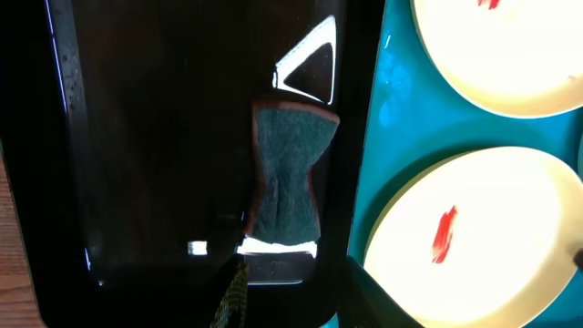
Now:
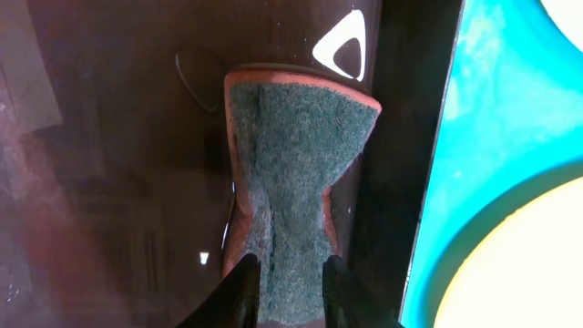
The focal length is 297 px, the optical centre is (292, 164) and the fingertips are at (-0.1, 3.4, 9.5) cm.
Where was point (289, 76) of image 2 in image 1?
[288, 104]
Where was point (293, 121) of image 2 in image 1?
[291, 129]
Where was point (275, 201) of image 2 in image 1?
[280, 174]
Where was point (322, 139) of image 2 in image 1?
[306, 139]
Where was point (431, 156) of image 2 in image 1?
[364, 140]
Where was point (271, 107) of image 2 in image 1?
[279, 122]
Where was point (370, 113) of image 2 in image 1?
[333, 124]
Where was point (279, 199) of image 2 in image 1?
[282, 172]
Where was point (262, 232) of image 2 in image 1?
[272, 192]
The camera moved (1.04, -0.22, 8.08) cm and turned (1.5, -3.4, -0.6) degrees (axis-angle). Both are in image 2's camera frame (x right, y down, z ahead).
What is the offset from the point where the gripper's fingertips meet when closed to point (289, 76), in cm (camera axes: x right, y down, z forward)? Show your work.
Same point in image 1: (288, 104)
Lens distortion: small
Corrected for the turn = (288, 104) rotated by (-1.5, 3.4, 0.6) degrees = (306, 112)
Disparity in y = 112 - 76 = 36 px
Pixels from centre = 112 - 164 = -52 px
Depth = (focal length · move down - pixels from centre · move ahead) / disparity = (297 · (-0.22) - (-52) · 8.08) / 36 = (-65.34 - (-420.16)) / 36 = 354.82 / 36 = 9.9 cm
Right of the camera = (x - centre x) · depth / focal length = (289 - 292) · 9.9 / 297 = -0.1 cm
Down from the camera = (y - centre y) · depth / focal length = (76 - 164) · 9.9 / 297 = -2.9 cm
From the fingertips = (right, down, depth) - fingertips = (-0.1, -2.9, 9.9) - (-0.1, 3.4, 9.5) = (0.0, -6.3, 0.4) cm
If I closed now, would that point be between the fingertips? no
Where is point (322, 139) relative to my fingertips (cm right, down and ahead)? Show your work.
Same point in image 1: (306, 139)
Lens distortion: small
Corrected for the turn = (306, 139) rotated by (-1.5, 3.4, 0.6) degrees = (324, 147)
Disparity in y = 147 - 139 = 8 px, too small to triangulate
Estimated depth ≈ 9.6 cm
Right of the camera = (x - centre x) · depth / focal length = (322 - 292) · 9.6 / 297 = 1.0 cm
Down from the camera = (y - centre y) · depth / focal length = (139 - 164) · 9.6 / 297 = -0.8 cm
From the fingertips = (right, down, depth) - fingertips = (1.0, -0.8, 9.6) - (-0.1, 3.4, 9.5) = (1.1, -4.2, 0.1) cm
If I closed now, would that point be between the fingertips? no
